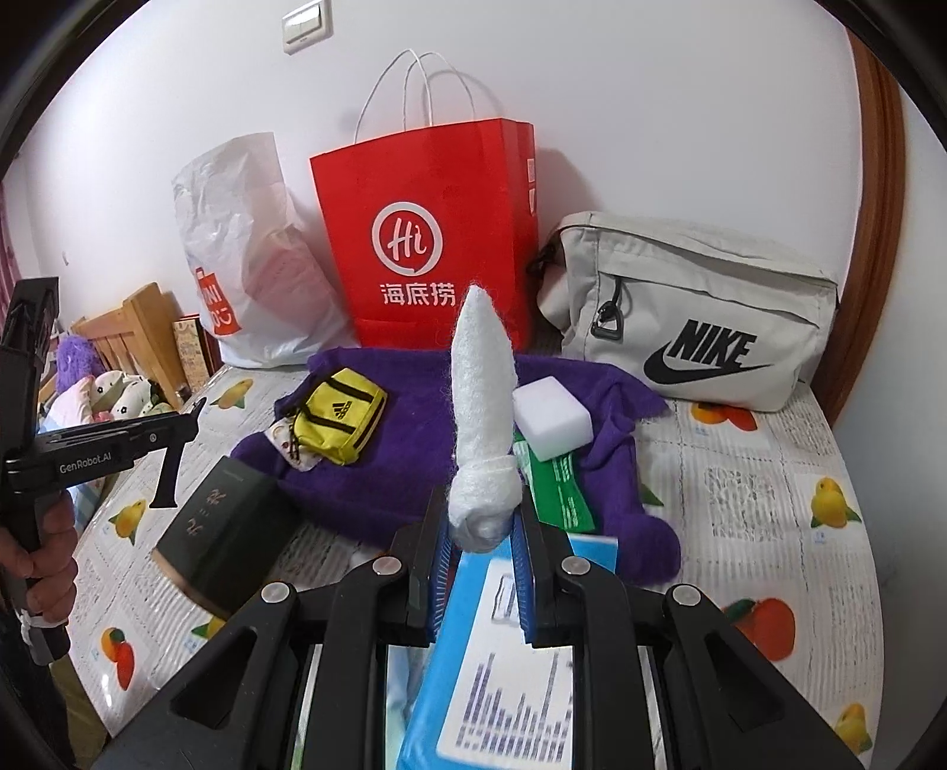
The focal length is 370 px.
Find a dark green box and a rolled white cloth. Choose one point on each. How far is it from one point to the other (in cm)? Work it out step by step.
Dark green box: at (225, 528), depth ≈ 20.6 cm
Rolled white cloth: at (481, 409), depth ≈ 11.2 cm
Gap across the image ≈ 20.6 cm
Depth gap = 20.6 - 11.2 = 9.4 cm
Distance = √(gap across the image² + depth gap²) = √(20.6² + 9.4²) = 22.6 cm
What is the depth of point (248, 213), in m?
0.32
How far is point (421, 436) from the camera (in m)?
0.35
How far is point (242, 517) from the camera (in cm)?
21.7
